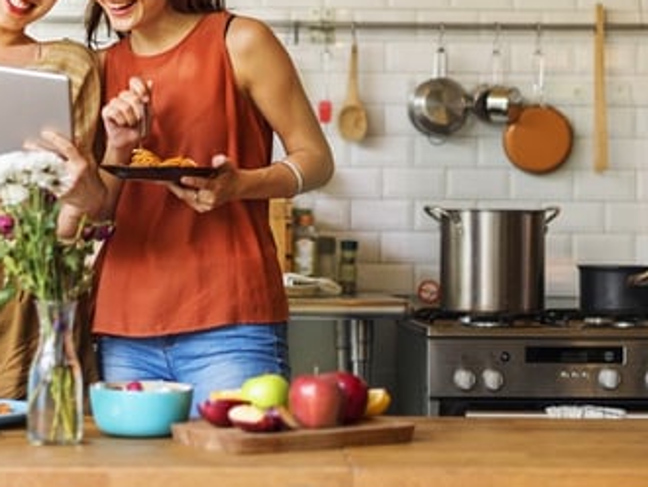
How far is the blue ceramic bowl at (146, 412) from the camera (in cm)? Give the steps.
Opposite edges: (89, 405), (191, 405)
Physical size ≈ 16.2 cm
Size in the image = 191 − 89 = 102 px
Focal length ≈ 1710 px
Distance = focal length × physical size / size in the image = 1710 × 16.2 / 102 = 271.6 cm
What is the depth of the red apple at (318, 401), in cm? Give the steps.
Opposite edges: (288, 401), (343, 401)
Physical size ≈ 8.5 cm
Size in the image = 343 − 288 = 55 px
Distance = focal length × physical size / size in the image = 1710 × 8.5 / 55 = 264.3 cm
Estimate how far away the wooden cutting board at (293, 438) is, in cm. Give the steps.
Opposite edges: (173, 438), (414, 435)
Physical size ≈ 36.6 cm
Size in the image = √((414 − 173)² + (438 − 435)²) = 241 px
Distance = focal length × physical size / size in the image = 1710 × 36.6 / 241 = 259.7 cm
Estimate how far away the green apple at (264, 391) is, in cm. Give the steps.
Opposite edges: (240, 390), (288, 390)
Physical size ≈ 7.4 cm
Size in the image = 288 − 240 = 48 px
Distance = focal length × physical size / size in the image = 1710 × 7.4 / 48 = 263.6 cm
